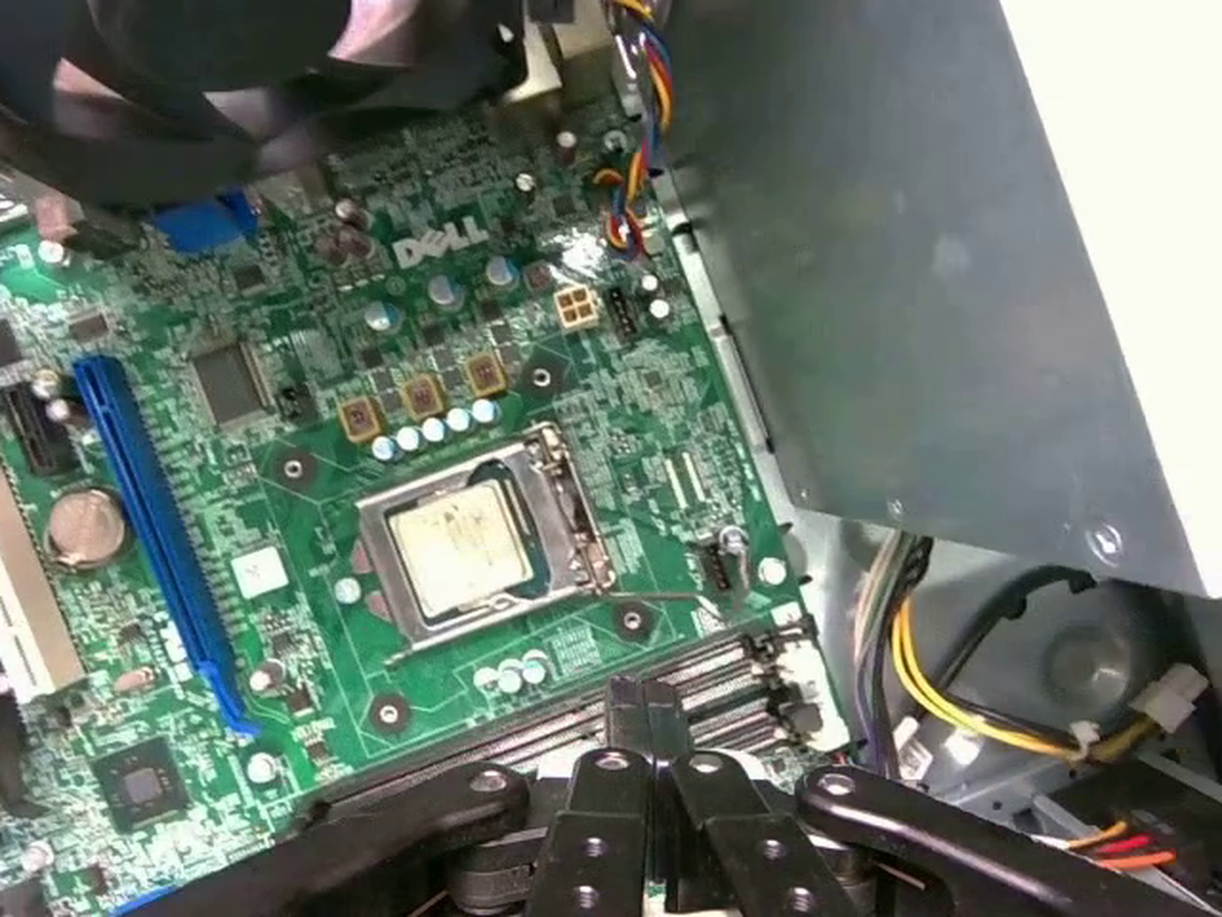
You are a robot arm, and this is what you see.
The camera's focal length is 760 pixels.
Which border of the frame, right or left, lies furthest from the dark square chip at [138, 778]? Right
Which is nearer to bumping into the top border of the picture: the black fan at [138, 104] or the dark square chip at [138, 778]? The black fan
